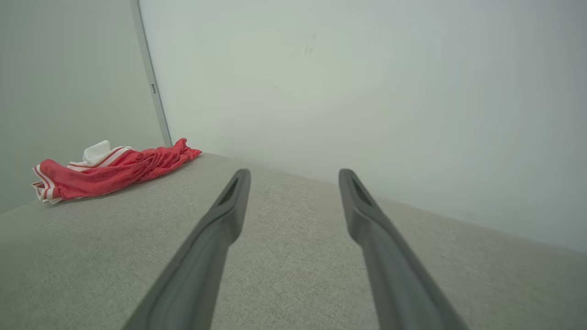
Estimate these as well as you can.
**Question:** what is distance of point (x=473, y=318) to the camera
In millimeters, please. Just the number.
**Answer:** 188

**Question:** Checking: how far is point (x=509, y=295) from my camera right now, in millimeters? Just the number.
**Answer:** 207

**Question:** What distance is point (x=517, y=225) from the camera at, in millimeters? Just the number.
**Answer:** 439

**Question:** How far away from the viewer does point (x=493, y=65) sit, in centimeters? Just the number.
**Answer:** 38

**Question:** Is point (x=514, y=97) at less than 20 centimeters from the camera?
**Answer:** No.

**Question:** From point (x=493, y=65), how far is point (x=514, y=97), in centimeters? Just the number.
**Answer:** 7

